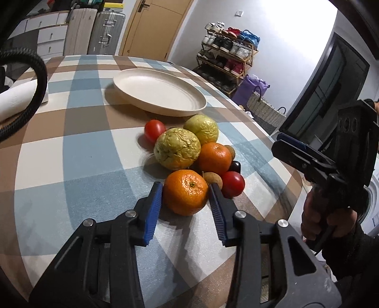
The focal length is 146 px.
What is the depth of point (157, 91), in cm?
32.3
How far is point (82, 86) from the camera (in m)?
0.238
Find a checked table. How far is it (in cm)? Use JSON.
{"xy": [77, 151], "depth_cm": 14.0}
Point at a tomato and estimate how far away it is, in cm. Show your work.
Position in the image: (155, 130)
Endpoints: (146, 137), (161, 121)
Size in the image = √((161 - 146)² + (137 - 121)²) = 22 px
Actual size ≈ 2.9 cm
Distance from the camera = focal length · actual size / size in the image = 146 · 2.9 / 22 = 19.2 cm
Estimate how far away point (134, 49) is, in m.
2.079
